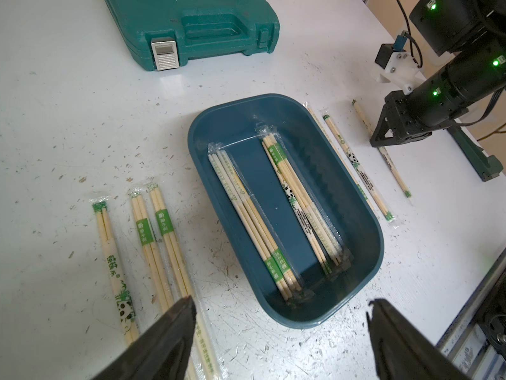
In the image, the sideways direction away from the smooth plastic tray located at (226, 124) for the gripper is right.
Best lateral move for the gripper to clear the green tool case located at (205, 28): right.
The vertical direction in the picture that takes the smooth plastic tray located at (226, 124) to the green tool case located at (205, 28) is up.
